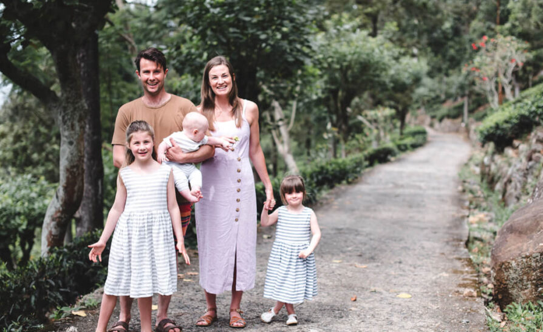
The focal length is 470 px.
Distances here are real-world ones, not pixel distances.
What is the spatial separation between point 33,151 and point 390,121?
68.5ft

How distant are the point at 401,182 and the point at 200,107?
1135cm

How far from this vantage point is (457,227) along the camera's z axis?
7.88 metres

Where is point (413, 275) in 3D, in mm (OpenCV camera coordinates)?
(1662, 1272, 5432)

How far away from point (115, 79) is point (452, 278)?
10785mm

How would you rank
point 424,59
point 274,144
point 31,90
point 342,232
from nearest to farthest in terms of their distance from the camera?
point 31,90, point 342,232, point 274,144, point 424,59

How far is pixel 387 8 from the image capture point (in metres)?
27.2

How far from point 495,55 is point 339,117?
865cm

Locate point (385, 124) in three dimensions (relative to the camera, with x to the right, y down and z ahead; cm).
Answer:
(689, -250, 2821)

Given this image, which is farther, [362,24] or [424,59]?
[424,59]

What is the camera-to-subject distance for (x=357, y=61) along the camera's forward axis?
17.3 meters

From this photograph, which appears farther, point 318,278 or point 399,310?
point 318,278

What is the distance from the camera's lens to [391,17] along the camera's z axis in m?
28.8

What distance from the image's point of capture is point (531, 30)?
14498mm

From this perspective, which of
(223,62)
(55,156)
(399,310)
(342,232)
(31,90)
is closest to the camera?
(223,62)

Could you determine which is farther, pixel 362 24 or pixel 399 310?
pixel 362 24

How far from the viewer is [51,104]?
5344 millimetres

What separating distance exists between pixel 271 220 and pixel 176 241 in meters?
0.77

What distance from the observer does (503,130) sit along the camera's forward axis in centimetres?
1168

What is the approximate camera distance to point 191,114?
335cm

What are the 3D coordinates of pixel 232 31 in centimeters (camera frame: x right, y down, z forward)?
(-61, -210, 741)

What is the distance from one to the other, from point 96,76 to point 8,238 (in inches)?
281

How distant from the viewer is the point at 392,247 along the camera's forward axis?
6.72 meters
